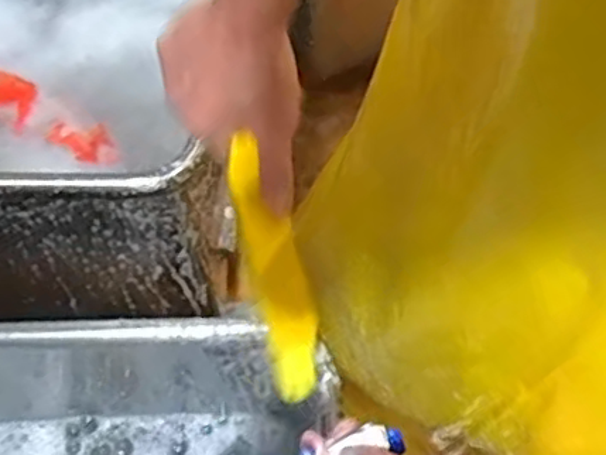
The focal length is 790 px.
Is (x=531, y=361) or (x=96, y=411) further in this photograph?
(x=96, y=411)

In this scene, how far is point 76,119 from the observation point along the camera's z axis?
124.8 cm

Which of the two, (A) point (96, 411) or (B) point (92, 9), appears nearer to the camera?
(A) point (96, 411)

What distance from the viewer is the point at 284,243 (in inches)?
22.29

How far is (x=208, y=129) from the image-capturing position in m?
0.567

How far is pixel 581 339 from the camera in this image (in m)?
0.292

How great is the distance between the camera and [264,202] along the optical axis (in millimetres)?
575

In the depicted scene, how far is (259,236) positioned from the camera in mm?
572

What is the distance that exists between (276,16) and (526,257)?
290mm

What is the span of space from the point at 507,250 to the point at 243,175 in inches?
11.93

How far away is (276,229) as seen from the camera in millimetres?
570

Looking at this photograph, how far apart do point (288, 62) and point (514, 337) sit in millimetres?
290

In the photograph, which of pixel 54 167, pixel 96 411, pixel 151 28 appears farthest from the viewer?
pixel 151 28

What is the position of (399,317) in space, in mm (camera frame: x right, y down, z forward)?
(58, 54, 471)

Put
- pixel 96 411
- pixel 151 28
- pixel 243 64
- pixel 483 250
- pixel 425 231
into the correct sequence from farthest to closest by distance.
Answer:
pixel 151 28, pixel 96 411, pixel 243 64, pixel 425 231, pixel 483 250

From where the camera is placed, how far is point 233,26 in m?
0.524

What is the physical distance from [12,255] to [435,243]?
602 mm

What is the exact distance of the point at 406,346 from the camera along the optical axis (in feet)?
1.532

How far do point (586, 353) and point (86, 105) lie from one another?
1086 millimetres

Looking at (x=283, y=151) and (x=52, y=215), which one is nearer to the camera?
(x=283, y=151)

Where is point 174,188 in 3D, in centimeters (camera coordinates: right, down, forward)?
(-12.1, -3.7, 74.8)

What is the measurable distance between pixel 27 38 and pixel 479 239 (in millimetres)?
1182

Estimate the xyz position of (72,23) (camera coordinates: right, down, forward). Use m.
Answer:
(-0.389, -0.345, 1.353)
